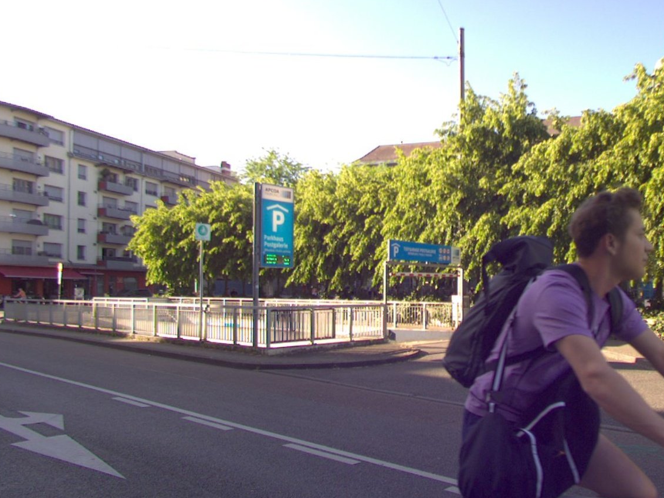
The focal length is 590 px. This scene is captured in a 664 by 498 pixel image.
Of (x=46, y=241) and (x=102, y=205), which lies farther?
(x=102, y=205)

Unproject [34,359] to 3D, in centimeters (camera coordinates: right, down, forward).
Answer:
(-677, 250, 1438)

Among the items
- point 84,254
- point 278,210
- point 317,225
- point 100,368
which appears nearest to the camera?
point 100,368

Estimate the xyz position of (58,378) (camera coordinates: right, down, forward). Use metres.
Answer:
(-4.77, 2.25, 10.96)

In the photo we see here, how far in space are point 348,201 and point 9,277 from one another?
40590 mm

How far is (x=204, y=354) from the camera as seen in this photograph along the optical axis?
14246 millimetres

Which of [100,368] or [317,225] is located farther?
[317,225]

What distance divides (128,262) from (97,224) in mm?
5176

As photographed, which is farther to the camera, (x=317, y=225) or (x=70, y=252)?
(x=70, y=252)

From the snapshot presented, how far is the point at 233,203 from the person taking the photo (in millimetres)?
34345

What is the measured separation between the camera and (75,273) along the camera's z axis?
213ft

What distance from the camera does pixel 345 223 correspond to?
28830 mm

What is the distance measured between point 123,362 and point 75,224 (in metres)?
56.3

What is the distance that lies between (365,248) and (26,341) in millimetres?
13273

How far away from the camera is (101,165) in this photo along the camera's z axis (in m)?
67.9

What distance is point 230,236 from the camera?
34730 millimetres

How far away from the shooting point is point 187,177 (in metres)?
82.8

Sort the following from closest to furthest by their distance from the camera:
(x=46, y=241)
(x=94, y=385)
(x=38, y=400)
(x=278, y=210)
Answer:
(x=38, y=400), (x=94, y=385), (x=278, y=210), (x=46, y=241)

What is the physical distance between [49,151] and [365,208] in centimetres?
4717

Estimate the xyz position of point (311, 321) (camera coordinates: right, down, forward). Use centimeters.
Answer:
(-47, 171, 1438)

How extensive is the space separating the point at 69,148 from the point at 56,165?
2.27 m

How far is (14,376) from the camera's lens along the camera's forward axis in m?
11.2

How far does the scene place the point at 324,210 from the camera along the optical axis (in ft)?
96.6
